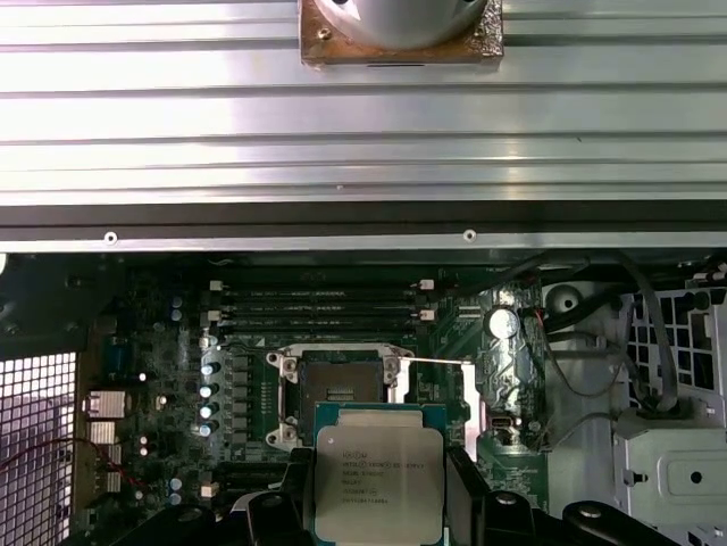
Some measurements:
At what distance from the camera does the cpu seen at (379, 472) appear?
Roughly 14.3 cm.

If you stretched a string from the point at (114, 274) straight to the cpu seen at (379, 472), how long would it be?
They're about 21.3 cm apart.

Estimate the camera's range to the point at (19, 364).
I'd estimate 23.4 cm.

Estimate, in the real 3D scene, the distance from the point at (267, 387) to the point at (458, 272).
Estimated: 15.6 cm.

Depth estimate for the point at (267, 387), please.
31.2 cm from the camera.

Which has the larger distance to the camera, the point at (458, 272) or the point at (114, 274)?
The point at (458, 272) is deeper.

How far off is the point at (19, 364) from the point at (411, 192)?
~26.8 cm

